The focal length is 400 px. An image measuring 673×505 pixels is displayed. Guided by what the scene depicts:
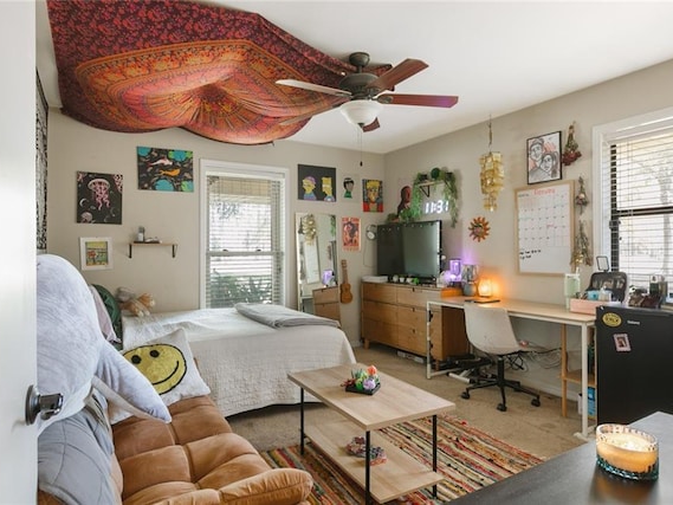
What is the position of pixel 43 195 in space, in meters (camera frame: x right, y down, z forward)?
(-2.43, -0.47, 3.22)

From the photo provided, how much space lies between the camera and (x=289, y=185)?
4850 mm

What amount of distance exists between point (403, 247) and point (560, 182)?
6.14ft

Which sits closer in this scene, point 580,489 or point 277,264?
point 580,489

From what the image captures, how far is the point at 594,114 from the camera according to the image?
3326mm

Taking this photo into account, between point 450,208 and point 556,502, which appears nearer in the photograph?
point 556,502

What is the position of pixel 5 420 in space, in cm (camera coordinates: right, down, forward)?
(-51, 26, 59)

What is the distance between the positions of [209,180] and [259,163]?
2.00 ft

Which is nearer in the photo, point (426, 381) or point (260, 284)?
point (426, 381)

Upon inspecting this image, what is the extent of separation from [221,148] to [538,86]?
3151 millimetres

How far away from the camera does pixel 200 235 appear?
434 cm

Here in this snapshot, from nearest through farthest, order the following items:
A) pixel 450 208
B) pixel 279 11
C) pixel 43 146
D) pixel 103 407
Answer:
pixel 103 407 < pixel 279 11 < pixel 43 146 < pixel 450 208

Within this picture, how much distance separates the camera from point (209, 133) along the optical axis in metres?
4.07

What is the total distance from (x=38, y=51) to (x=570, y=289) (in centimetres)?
417

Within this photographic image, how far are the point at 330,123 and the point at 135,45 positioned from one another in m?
2.27

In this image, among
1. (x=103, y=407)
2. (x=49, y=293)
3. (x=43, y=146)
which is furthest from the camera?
(x=43, y=146)

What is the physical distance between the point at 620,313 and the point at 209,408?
2542 mm

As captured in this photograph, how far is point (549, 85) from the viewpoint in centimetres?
330

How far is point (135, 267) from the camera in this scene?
13.1 ft

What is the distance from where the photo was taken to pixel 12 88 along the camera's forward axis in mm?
659

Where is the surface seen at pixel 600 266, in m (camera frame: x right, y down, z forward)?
(2.06, 0.11, 3.20)

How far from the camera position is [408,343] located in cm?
454

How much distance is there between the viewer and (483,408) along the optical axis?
322 centimetres
